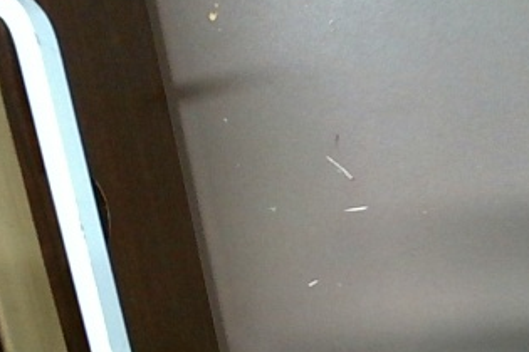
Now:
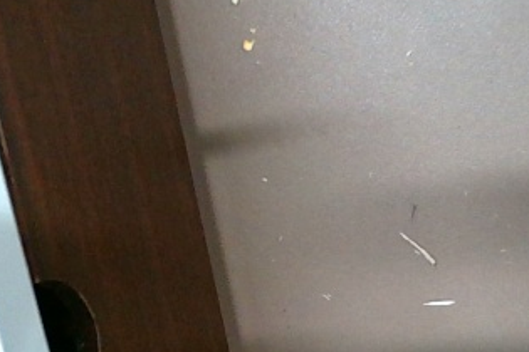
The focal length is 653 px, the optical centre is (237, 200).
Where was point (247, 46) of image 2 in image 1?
[212, 17]
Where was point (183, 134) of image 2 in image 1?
[163, 85]
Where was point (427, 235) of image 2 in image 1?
[346, 158]
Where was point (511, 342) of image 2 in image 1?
[408, 236]
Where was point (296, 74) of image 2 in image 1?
[249, 38]
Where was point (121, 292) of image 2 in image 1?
[123, 189]
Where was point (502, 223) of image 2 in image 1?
[399, 146]
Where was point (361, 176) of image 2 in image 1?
[298, 115]
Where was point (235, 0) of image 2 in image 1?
out of view
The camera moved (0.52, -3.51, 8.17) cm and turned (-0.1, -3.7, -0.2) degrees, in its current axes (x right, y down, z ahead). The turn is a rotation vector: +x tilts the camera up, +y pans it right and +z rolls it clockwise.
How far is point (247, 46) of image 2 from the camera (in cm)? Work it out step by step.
Same point in image 1: (212, 17)
Lens distortion: small
Without the rotation = (212, 17) rotated by (0.1, 3.7, 0.2) degrees = (255, 16)
Shift in y = 16 − 46 = -30 px
Pixels from centre = 16 − 200 = -184 px
Depth = (focal length × move down − pixels from centre × move ahead) ÷ shift = (653 × (-3.51) − (-184) × 8.17) ÷ (-30) = (-2292.03 − (-1503.28)) ÷ (-30) = -788.75 ÷ (-30) = 26.3 cm
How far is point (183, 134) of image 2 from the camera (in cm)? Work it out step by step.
Same point in image 1: (163, 85)
Lens distortion: small
Without the rotation = (163, 85) rotated by (0.1, 3.7, 0.2) degrees = (206, 84)
Shift in y = 84 − 134 = -50 px
Pixels from centre = 84 − 200 = -116 px
Depth = (focal length × move down − pixels from centre × move ahead) ÷ shift = (653 × (-3.51) − (-116) × 8.17) ÷ (-50) = (-2292.03 − (-947.72)) ÷ (-50) = -1344.31 ÷ (-50) = 26.9 cm
